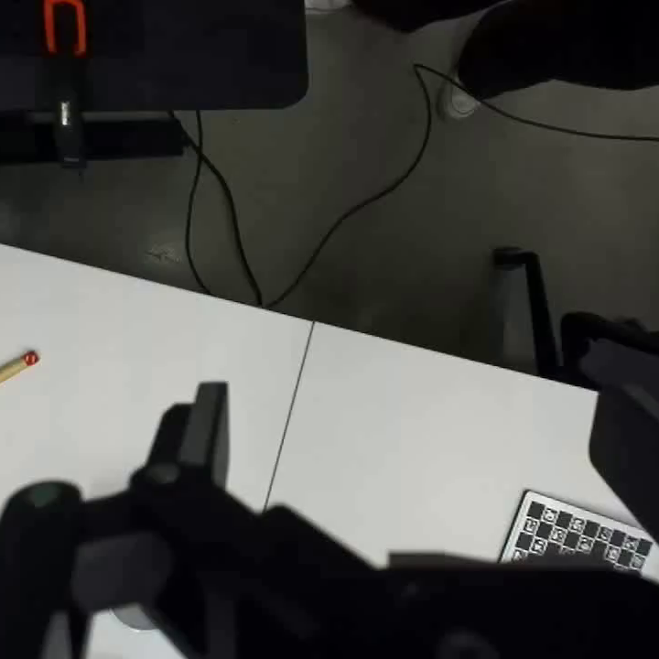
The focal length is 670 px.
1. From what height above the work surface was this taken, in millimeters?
674 mm
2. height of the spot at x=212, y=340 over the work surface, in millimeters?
0 mm
